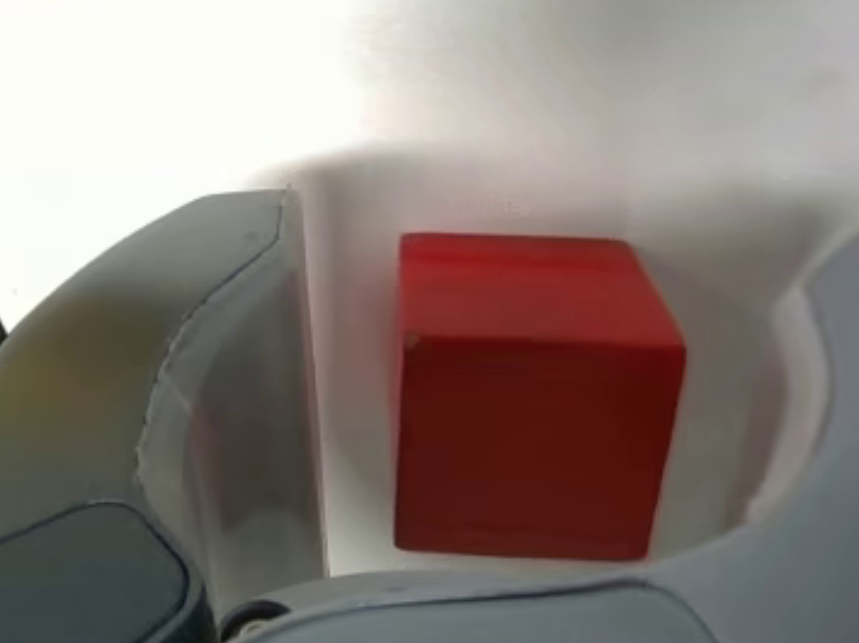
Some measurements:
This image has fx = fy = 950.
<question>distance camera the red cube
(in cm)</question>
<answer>about 13.2 cm</answer>
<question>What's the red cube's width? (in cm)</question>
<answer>about 3.9 cm</answer>
